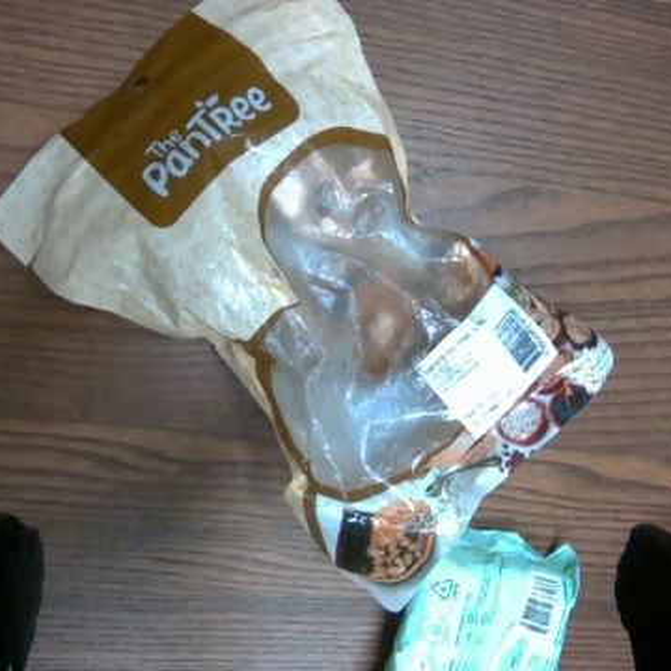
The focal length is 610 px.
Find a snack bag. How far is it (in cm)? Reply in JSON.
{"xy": [204, 213], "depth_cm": 19.9}
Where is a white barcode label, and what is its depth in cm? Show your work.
Location: (494, 355)
Edges: (447, 403), (529, 319)
Size in pixels = √((529 − 447)² + (403 − 319)²) = 117 px
Actual size ≈ 4.6 cm
Depth = focal length × actual size / size in pixels = 610 × 4.6 / 117 = 24.0 cm
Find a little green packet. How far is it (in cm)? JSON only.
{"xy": [494, 599], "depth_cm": 25.8}
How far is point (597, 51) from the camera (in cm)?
27.1
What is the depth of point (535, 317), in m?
0.239
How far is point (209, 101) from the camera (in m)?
0.205
